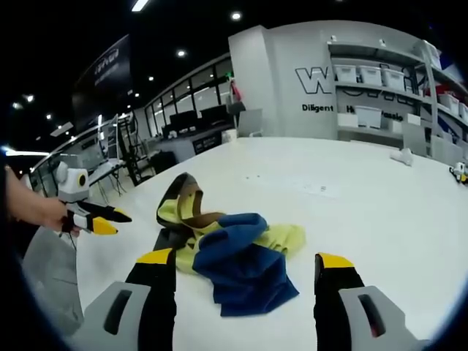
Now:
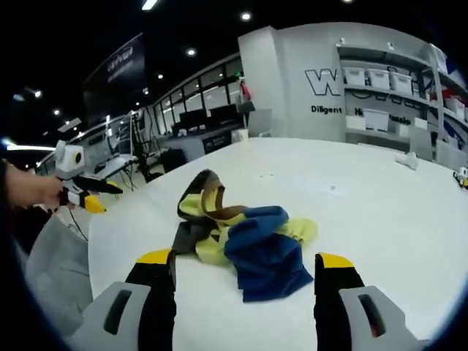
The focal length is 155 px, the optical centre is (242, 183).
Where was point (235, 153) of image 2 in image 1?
[223, 154]
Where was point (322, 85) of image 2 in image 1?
[313, 83]
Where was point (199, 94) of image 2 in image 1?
[190, 96]
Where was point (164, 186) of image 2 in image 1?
[149, 191]
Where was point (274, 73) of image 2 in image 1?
[264, 72]
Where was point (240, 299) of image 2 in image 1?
[218, 313]
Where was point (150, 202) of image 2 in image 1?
[135, 207]
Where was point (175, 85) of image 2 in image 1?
[166, 87]
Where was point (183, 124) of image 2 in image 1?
[174, 126]
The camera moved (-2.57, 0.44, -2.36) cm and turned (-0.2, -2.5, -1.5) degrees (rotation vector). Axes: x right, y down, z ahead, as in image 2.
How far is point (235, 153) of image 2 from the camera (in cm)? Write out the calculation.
In image 1: (223, 154)
Lens distortion: small
Corrected for the turn = (223, 154) rotated by (0.2, 2.5, 1.5) degrees = (231, 153)
Parallax in x = 231 - 235 = -4 px, too small to triangulate
Depth by eye ≈ 81.3 cm
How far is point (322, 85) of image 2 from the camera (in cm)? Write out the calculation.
In image 1: (313, 83)
Lens distortion: too large to triangulate
Depth by eye ≈ 186.0 cm
